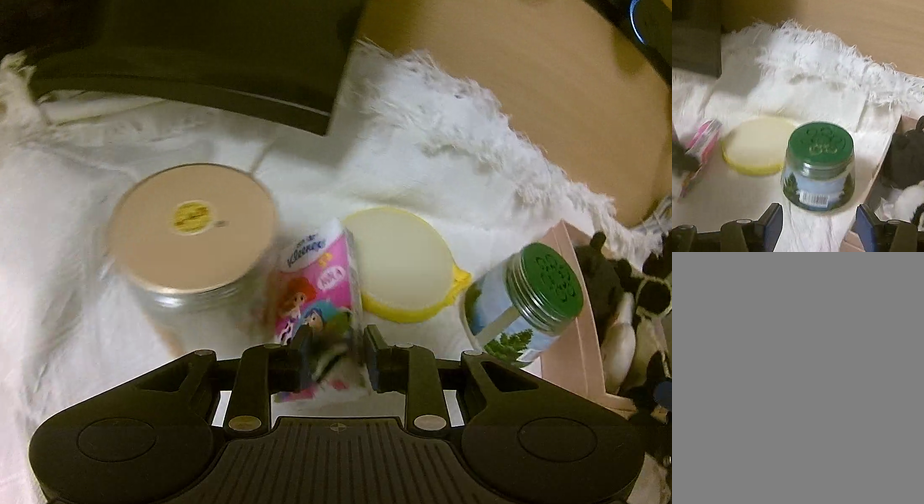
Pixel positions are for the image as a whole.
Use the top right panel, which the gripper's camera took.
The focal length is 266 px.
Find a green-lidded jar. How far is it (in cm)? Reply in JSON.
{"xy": [819, 166], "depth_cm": 23.8}
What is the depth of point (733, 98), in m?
0.409
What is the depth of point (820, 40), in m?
0.362
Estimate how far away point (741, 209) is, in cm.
27.7
